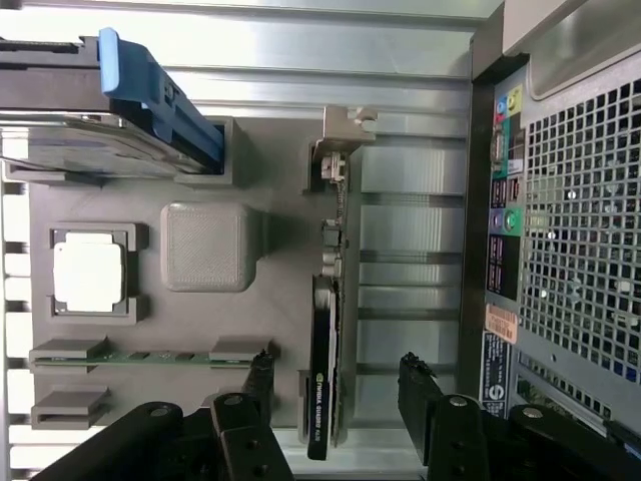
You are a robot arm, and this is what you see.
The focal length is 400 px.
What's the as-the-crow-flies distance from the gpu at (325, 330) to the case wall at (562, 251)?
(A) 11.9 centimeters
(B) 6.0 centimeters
(A)
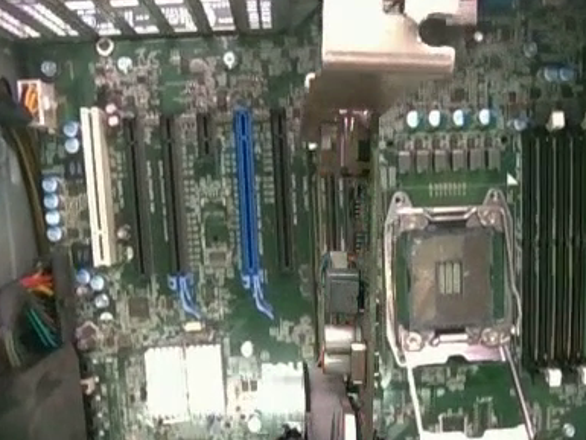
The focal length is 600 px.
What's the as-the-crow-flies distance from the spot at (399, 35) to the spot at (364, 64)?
0.8 centimeters
